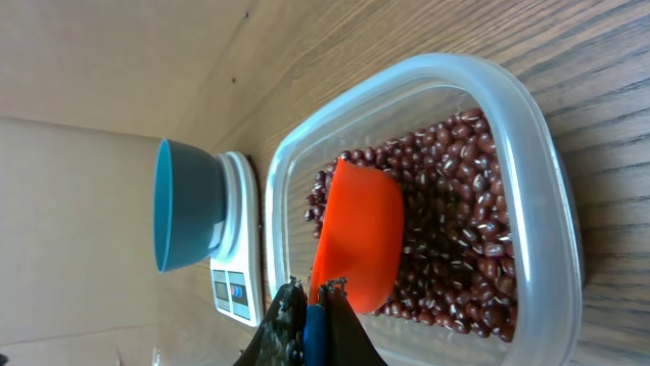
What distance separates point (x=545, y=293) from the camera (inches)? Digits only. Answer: 3
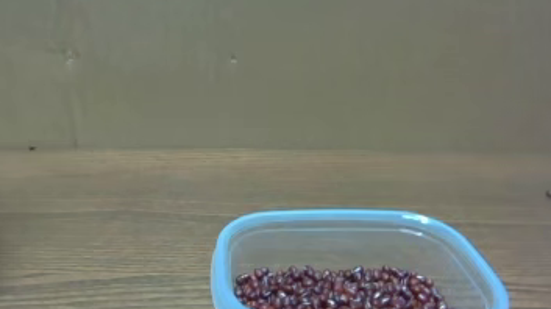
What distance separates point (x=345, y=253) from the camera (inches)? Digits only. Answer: 14
